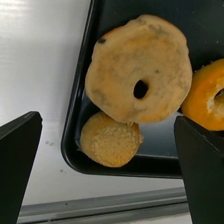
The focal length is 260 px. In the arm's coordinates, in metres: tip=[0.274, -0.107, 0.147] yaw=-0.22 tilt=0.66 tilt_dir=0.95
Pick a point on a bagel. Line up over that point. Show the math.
Bagel: pixel (139, 88)
Going straight down, the gripper lands at: (78, 76)
Gap right in the image ≈ 0.061 m
Gap up in the image ≈ -0.014 m
Image right, in the arm's axes = (cos(yaw), sin(yaw)) = (cos(-0.22), sin(-0.22)) = (0.976, -0.218)
Image up, in the arm's axes = (-sin(yaw), cos(yaw)) = (0.218, 0.976)
Move = gap right × image right + gap up × image up = 0.061 × (0.976, -0.218) + (-0.014) × (0.218, 0.976) = (0.056, -0.027) m
Target = tip + move = (0.274, -0.107) + (0.056, -0.027) = (0.330, -0.134) m
Length of the move = √(0.056² + (-0.027)²) = 0.062 m
Lined up before moving (within 0.02 m)? 0.062 ≥ 0.02, so no
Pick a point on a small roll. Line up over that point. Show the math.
Small roll: pixel (109, 139)
Going straight down, the gripper lands at: (78, 76)
Gap right in the image ≈ 0.028 m
Gap up in the image ≈ -0.066 m
Image right, in the arm's axes = (cos(yaw), sin(yaw)) = (cos(-0.22), sin(-0.22)) = (0.976, -0.218)
Image up, in the arm's axes = (-sin(yaw), cos(yaw)) = (0.218, 0.976)
Move = gap right × image right + gap up × image up = 0.028 × (0.976, -0.218) + (-0.066) × (0.218, 0.976) = (0.013, -0.071) m
Target = tip + move = (0.274, -0.107) + (0.013, -0.071) = (0.287, -0.178) m
Length of the move = √(0.013² + (-0.071)²) = 0.072 m
Lined up before moving (within 0.02 m)? 0.072 ≥ 0.02, so no
